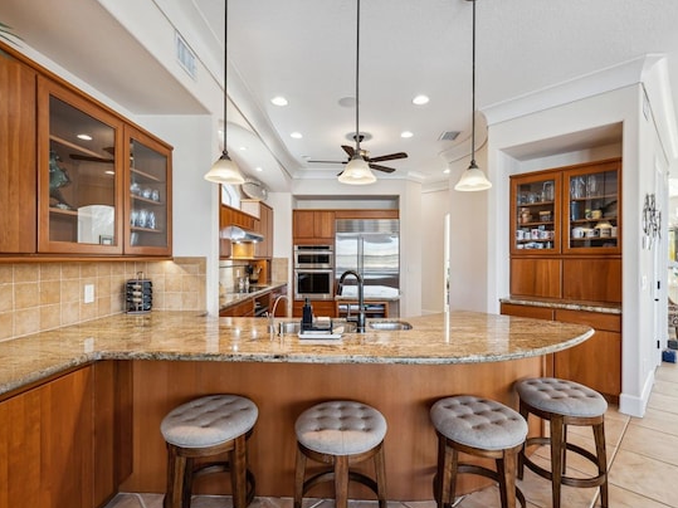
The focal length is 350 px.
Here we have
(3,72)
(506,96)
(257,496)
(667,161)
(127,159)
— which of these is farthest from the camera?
(667,161)

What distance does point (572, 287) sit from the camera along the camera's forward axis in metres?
3.50

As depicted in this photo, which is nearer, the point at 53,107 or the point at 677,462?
the point at 53,107

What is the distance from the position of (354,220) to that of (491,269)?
2.91m

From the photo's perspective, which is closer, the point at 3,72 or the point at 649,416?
the point at 3,72

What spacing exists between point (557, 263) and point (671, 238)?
665 cm

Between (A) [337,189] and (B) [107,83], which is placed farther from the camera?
(A) [337,189]

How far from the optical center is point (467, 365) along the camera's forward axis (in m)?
1.89

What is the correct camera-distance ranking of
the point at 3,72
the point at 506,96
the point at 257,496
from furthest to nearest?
the point at 506,96
the point at 257,496
the point at 3,72

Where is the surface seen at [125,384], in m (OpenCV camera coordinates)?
(-1.12, 0.68, 1.82)

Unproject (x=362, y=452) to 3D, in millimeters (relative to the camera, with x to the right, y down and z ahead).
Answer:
(100, 820, 1430)

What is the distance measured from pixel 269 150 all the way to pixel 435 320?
10.1ft

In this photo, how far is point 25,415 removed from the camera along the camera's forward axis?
1.29 metres

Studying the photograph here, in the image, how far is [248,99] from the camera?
343 centimetres

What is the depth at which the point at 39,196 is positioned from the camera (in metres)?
1.60

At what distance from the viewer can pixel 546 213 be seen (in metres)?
3.70

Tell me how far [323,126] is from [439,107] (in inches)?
53.3

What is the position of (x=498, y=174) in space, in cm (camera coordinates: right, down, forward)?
(171, -85, 373)

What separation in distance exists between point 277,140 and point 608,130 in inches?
140

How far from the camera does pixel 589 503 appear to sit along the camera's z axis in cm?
186

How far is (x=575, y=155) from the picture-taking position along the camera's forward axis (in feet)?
12.1

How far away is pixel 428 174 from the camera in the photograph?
6378 millimetres

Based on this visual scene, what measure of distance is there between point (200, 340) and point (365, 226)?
4663mm
